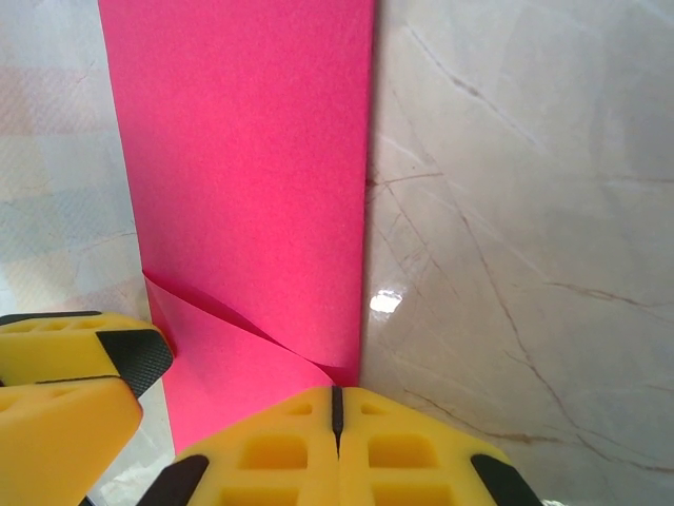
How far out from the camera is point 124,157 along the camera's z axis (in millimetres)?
133

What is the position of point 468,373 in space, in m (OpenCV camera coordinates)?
(0.026, 0.022, 0.077)

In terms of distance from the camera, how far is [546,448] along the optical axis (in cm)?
7.2

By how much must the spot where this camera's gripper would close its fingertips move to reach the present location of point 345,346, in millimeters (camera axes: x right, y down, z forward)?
(2, -14, 1)

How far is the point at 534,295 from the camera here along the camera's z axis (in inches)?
2.57

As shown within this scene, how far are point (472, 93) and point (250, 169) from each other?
0.175ft

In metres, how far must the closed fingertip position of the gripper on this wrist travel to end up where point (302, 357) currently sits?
0.017

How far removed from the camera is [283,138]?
8.7 centimetres

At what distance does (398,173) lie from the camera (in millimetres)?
74

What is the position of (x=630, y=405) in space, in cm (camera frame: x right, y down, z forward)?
(4.5, 2.3, 6.1)

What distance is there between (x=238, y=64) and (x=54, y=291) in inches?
7.91

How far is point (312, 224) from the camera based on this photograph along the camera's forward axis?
90 mm

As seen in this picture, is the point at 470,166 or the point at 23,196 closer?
the point at 470,166

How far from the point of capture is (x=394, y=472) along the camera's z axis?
5.8 centimetres

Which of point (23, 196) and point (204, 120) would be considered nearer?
point (204, 120)

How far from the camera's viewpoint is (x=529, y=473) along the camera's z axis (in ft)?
0.247

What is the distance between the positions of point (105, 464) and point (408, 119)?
0.358ft

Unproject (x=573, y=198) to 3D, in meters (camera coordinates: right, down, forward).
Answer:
(0.034, -0.008, 0.058)

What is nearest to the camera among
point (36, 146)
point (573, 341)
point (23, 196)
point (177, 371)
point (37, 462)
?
point (573, 341)

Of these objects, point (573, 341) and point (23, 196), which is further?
point (23, 196)

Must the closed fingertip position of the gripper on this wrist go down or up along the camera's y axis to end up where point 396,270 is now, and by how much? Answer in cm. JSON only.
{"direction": "up", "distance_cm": 3.2}

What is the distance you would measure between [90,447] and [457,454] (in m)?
0.091

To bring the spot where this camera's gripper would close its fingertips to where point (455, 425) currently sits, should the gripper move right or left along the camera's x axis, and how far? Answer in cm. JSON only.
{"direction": "right", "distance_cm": 2.3}

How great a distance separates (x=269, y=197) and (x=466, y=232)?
4.6 cm

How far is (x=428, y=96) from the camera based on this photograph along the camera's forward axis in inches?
2.61

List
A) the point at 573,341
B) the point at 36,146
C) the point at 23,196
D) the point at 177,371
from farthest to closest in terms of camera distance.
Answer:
1. the point at 23,196
2. the point at 36,146
3. the point at 177,371
4. the point at 573,341
